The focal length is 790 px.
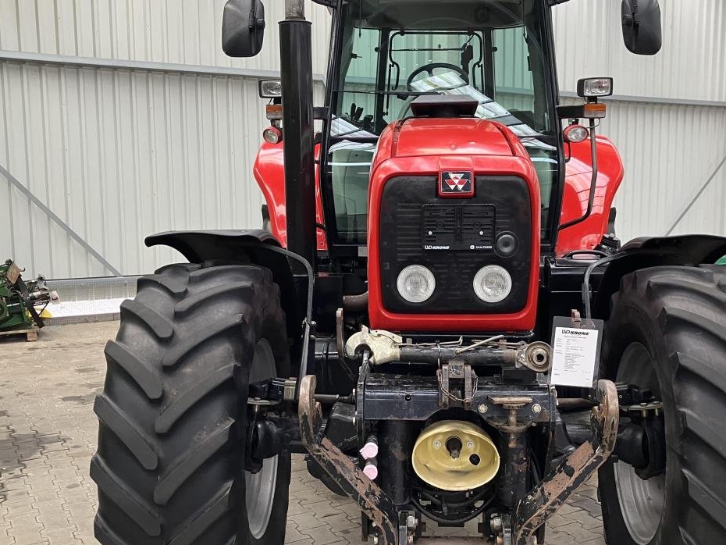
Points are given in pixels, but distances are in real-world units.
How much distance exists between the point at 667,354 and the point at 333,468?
1033 mm

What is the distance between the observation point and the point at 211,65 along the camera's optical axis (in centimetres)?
912

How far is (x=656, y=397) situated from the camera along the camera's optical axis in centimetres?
248

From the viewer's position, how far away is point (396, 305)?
258 cm

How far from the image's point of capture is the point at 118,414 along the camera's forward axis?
7.48 feet

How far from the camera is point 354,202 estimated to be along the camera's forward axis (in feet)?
11.6

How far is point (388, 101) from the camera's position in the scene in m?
3.65

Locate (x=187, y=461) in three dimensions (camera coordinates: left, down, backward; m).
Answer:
(0.49, 0.53, -2.23)

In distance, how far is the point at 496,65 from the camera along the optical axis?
12.3 feet

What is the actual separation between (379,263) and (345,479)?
0.69 meters

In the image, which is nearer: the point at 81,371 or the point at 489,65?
the point at 489,65

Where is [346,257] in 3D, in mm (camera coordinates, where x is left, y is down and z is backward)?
(74, -68, -3557)

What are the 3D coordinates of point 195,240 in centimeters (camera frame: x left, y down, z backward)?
(58, -11, -279)

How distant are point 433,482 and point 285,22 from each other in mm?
1565

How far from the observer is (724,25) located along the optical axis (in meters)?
12.6

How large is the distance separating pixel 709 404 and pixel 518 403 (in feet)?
1.73

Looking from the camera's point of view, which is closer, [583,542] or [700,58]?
[583,542]

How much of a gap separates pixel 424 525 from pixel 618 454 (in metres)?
0.64

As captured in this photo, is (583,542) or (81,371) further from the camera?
(81,371)

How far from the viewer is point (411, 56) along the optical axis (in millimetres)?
3783

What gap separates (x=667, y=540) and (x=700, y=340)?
588 millimetres

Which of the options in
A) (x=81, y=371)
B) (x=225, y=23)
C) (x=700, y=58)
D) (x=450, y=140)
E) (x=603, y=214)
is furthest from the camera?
(x=700, y=58)

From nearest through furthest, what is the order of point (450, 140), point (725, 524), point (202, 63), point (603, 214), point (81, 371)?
point (725, 524), point (450, 140), point (603, 214), point (81, 371), point (202, 63)
